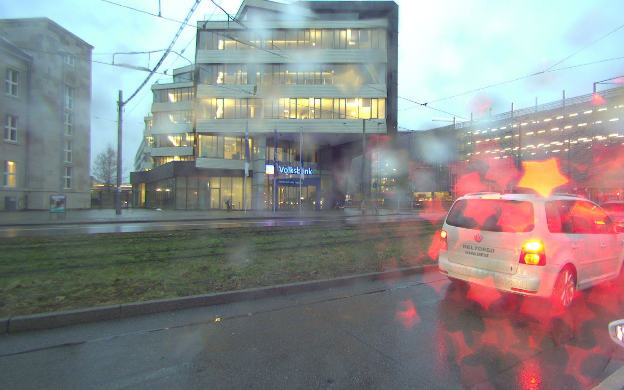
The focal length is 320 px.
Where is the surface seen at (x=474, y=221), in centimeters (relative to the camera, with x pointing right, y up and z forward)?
(247, -36, 494)

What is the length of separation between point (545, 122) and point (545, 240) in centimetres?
8613

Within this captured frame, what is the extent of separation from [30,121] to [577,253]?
35884 millimetres

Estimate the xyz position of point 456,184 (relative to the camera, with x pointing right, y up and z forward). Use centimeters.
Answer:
(2051, 180, 4615)

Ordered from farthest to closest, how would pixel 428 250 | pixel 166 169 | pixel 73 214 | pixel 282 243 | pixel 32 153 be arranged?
pixel 166 169 > pixel 32 153 > pixel 73 214 > pixel 282 243 > pixel 428 250

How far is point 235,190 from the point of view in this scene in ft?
125

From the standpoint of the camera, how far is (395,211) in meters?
31.4

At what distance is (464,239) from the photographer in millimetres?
4917

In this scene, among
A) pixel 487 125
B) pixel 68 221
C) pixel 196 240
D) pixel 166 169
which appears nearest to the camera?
pixel 487 125

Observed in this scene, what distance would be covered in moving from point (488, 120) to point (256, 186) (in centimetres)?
3275

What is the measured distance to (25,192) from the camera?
2642cm

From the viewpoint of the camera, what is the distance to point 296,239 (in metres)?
10.6

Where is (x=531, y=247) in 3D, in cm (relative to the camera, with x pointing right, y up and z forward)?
(294, -65, 434)

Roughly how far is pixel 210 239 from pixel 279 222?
5.98m

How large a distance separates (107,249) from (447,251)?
8084 millimetres

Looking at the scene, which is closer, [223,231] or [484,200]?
[484,200]

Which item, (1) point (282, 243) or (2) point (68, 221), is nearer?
(1) point (282, 243)

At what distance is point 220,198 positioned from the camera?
38162 millimetres

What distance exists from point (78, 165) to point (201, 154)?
36.8 ft

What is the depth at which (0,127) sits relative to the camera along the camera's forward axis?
2466cm

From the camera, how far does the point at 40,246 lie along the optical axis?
27.7 feet

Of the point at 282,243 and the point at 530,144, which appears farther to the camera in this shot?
the point at 530,144

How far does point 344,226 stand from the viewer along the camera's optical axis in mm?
15534
